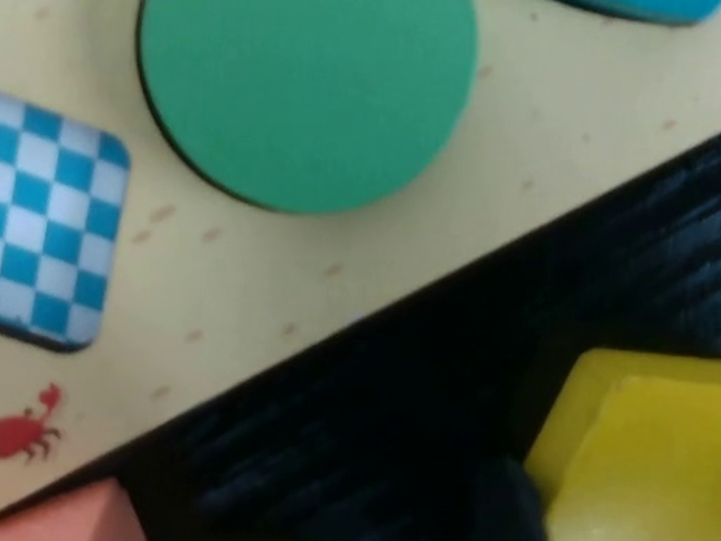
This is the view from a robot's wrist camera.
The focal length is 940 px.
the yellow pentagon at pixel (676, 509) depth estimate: 10.9 cm.
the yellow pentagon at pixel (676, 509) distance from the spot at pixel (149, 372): 6.2 cm.
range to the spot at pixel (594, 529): 10.8 cm.
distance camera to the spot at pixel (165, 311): 10.5 cm.
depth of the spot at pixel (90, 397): 10.6 cm.
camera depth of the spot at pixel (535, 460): 11.4 cm.
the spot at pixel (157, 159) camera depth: 10.2 cm.
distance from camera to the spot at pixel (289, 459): 11.6 cm.
